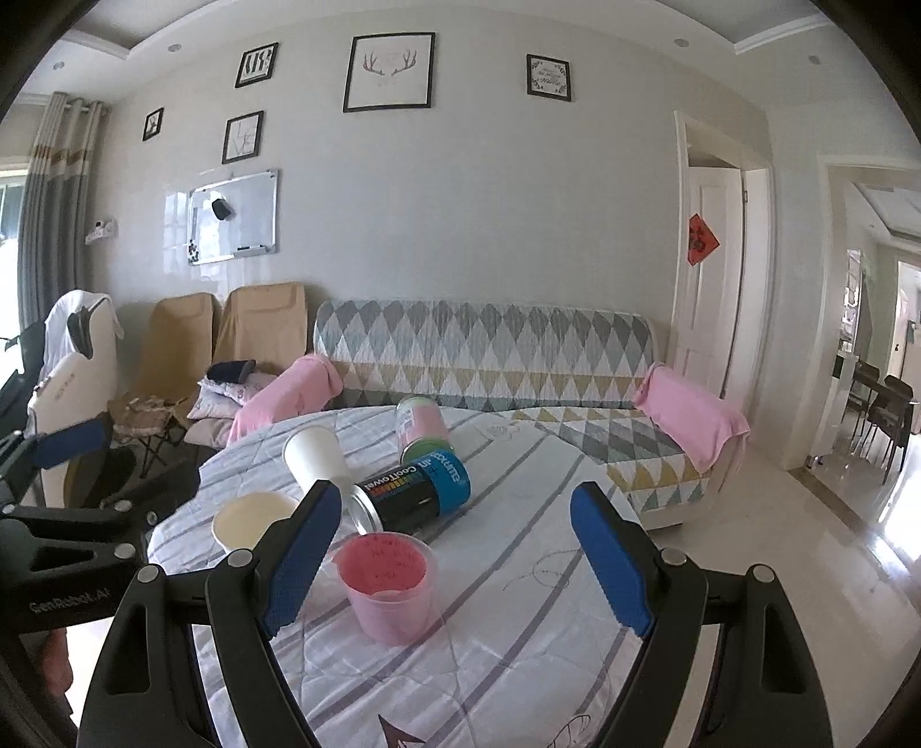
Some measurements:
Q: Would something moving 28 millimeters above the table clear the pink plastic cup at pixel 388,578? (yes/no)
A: No.
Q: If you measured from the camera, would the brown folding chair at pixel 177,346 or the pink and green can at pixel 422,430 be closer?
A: The pink and green can.
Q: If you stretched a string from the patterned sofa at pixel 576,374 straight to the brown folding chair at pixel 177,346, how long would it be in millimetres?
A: Approximately 2031 millimeters.
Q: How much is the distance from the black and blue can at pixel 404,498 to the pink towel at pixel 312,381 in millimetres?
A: Approximately 1050 millimeters.
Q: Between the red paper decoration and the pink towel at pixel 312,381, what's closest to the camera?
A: The pink towel.
